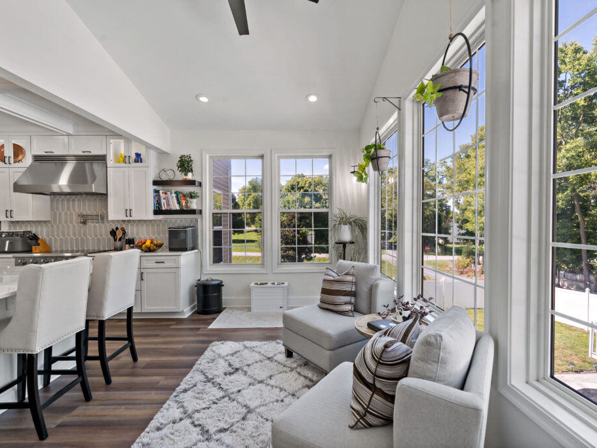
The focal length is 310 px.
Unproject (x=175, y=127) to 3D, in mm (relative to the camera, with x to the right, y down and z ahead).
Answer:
(-1878, -1474, 4824)

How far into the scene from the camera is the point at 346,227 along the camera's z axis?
4248 millimetres

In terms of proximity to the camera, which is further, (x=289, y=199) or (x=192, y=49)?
(x=289, y=199)

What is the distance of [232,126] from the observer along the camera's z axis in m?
4.77

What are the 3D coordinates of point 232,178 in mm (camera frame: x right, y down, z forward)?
(-1041, -723, 5018)

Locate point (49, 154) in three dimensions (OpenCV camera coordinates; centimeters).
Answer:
(-348, -97, 447)

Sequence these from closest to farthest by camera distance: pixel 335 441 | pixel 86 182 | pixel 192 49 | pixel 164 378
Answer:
pixel 335 441 < pixel 164 378 < pixel 192 49 < pixel 86 182

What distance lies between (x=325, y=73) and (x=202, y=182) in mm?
2417

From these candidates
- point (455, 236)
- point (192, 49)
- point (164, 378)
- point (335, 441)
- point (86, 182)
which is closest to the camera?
point (335, 441)

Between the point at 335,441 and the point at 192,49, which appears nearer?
the point at 335,441

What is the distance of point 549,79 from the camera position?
4.10 feet

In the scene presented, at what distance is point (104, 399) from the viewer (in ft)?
7.78

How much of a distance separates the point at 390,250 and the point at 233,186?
2722mm

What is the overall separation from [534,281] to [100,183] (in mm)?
4830

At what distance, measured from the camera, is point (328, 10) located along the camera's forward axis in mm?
2917

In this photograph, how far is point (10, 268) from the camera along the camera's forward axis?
2.88 m

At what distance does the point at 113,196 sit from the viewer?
4487 millimetres

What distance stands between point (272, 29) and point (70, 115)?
296 centimetres

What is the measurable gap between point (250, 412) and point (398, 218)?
6.23ft

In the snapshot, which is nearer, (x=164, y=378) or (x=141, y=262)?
(x=164, y=378)

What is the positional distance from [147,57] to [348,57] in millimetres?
2247

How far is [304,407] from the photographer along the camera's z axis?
1464 millimetres

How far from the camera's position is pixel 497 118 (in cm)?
137
